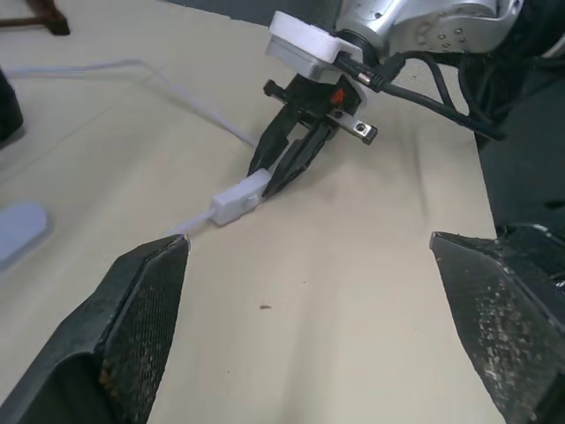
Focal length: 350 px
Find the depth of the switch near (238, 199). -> 10.0 in.
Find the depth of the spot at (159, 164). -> 11.7 in.
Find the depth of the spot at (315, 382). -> 7.6 in.
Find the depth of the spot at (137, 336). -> 2.6 in.
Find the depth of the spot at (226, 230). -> 10.1 in.
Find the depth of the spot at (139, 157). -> 11.8 in.
